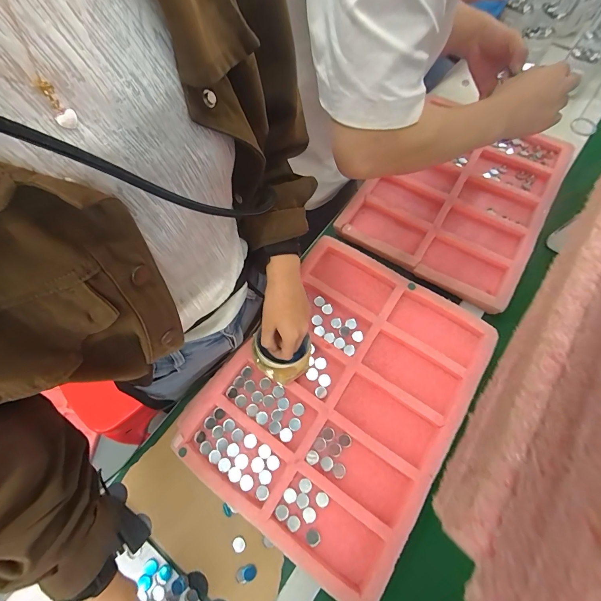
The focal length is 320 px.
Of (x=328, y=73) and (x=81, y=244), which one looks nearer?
(x=81, y=244)

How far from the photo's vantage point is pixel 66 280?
7.02 inches

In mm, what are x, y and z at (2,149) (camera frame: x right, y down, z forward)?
(-136, -69, 138)

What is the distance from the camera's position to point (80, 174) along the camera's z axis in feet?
0.546

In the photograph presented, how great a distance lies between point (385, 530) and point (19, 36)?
547 millimetres

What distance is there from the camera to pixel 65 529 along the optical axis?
0.932 ft

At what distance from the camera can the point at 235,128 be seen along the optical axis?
22.4 cm

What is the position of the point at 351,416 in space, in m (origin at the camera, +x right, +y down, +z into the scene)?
(0.076, 0.175, 0.484)

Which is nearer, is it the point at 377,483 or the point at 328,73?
the point at 328,73

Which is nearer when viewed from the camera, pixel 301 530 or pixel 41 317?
pixel 41 317

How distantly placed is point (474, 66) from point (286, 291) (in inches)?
20.05

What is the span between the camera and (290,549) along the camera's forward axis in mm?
408

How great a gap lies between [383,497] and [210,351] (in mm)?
309

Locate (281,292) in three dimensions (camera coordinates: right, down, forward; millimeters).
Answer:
(-24, -10, 390)

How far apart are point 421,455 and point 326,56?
511mm

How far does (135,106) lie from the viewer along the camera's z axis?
0.170 metres

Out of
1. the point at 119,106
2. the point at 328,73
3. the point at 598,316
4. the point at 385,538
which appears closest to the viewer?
the point at 598,316

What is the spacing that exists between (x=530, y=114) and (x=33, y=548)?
0.740 m

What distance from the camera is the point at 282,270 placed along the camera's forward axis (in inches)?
15.20

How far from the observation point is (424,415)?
465 mm

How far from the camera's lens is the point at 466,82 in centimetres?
78.0

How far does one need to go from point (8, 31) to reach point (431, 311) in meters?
0.548

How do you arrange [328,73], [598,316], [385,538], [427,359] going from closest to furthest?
1. [598,316]
2. [328,73]
3. [385,538]
4. [427,359]
